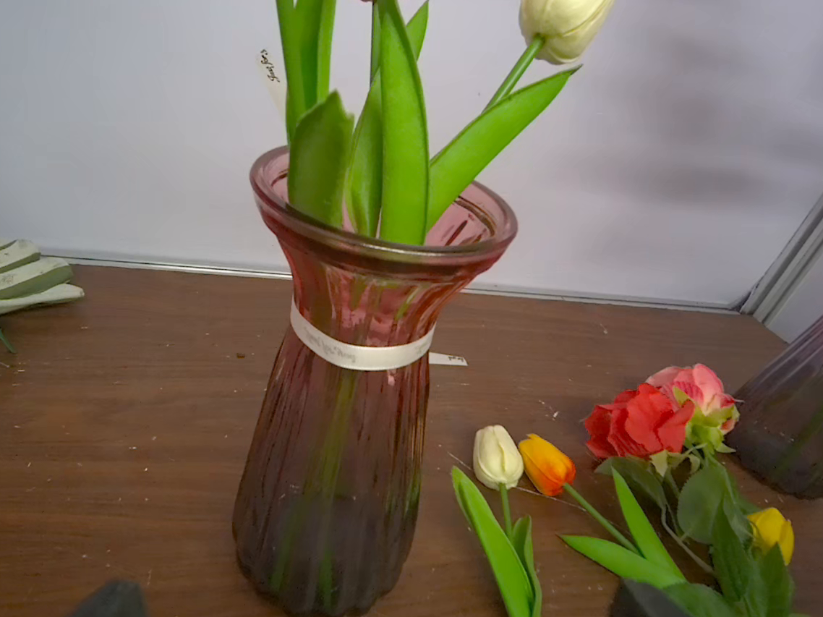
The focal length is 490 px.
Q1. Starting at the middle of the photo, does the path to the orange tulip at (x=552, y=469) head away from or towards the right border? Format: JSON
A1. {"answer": "towards"}

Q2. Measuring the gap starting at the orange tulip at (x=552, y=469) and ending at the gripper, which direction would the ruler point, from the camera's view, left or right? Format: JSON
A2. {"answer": "left"}

